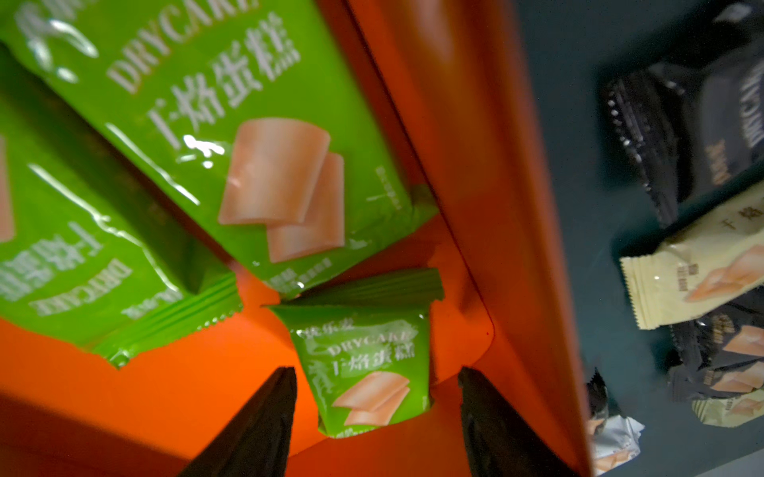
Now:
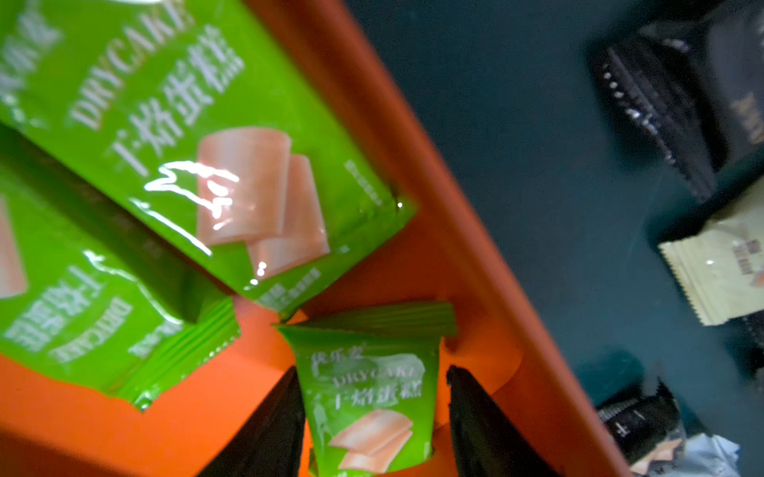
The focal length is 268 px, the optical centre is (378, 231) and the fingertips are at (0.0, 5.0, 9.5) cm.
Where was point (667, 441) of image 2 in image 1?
[594, 420]
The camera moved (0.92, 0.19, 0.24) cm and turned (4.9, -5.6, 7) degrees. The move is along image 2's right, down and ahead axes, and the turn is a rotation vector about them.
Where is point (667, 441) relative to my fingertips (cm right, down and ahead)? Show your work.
Same point in image 1: (594, 420)
Lens distortion: small, but non-square pixels can throw off triangulation
Depth ≈ 12.1 cm
Right of the camera ≈ 13.1 cm
Down from the camera ≈ 8.9 cm
From the fingertips = (right, down, depth) - fingertips = (13.1, 8.9, 12.1) - (0.0, 5.0, 9.5) = (13.1, 3.9, 2.6) cm
Would closing now pinch that exact spot? no
